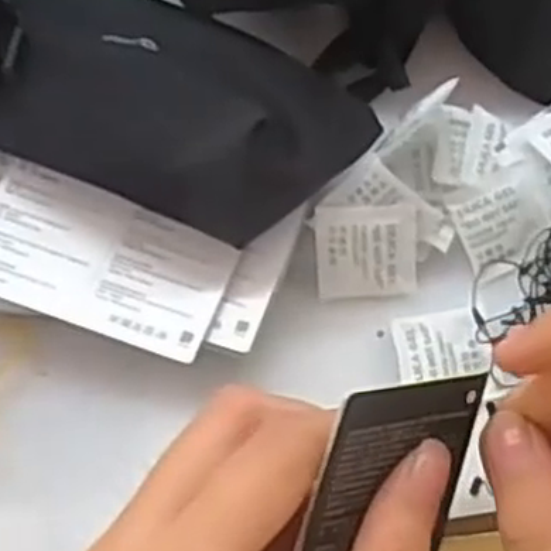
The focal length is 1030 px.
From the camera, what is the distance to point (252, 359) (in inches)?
16.24

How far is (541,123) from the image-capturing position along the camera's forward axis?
43.5cm

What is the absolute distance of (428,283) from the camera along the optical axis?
0.43 metres

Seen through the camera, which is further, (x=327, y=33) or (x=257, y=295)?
(x=327, y=33)

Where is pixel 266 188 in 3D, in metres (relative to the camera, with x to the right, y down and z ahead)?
(-0.003, -0.032, 0.384)

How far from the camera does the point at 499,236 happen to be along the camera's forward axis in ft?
1.38

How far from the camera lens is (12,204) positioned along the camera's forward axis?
42.0 centimetres

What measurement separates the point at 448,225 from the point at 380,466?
202 millimetres

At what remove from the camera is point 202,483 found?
220 mm

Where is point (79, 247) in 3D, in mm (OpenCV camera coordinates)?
(-75, -11, 413)

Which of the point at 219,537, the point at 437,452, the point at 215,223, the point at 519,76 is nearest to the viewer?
the point at 219,537

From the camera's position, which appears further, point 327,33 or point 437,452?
point 327,33

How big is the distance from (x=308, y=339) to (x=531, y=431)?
191 mm

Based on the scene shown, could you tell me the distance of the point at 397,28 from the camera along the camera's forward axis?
0.43 meters

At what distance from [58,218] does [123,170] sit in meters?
0.04

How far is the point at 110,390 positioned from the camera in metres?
0.42

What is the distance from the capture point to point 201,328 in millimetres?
399

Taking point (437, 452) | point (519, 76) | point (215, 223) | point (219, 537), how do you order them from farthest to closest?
point (519, 76) > point (215, 223) > point (437, 452) > point (219, 537)

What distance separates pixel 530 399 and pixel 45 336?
24.1 cm

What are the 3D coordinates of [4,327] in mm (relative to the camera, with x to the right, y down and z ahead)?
(-106, 20, 426)

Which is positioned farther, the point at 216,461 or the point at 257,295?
the point at 257,295

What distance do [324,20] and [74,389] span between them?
0.20 m

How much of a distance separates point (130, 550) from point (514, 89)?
1.003 feet
